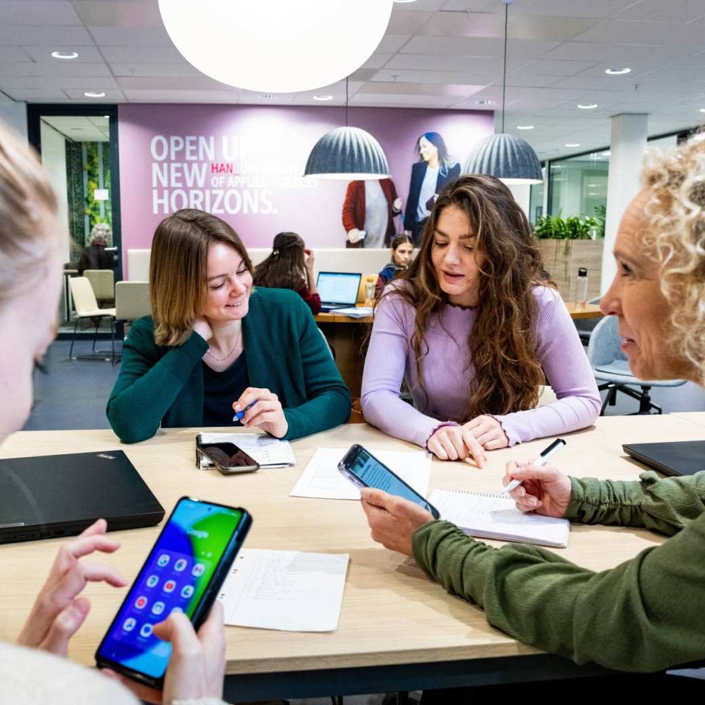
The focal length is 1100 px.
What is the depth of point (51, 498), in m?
1.166
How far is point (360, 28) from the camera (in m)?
1.104
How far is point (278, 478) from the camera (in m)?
1.281
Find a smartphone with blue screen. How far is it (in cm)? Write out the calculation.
Location: (174, 586)
Edge pixels: (119, 672), (225, 506)
Span in the image = sqrt((225 - 119)^2 + (672 - 506)^2) = 197 px
Real span: about 16.8 cm
Depth = focal length * real span / span in the image = 1100 * 16.8 / 197 = 93.8 cm
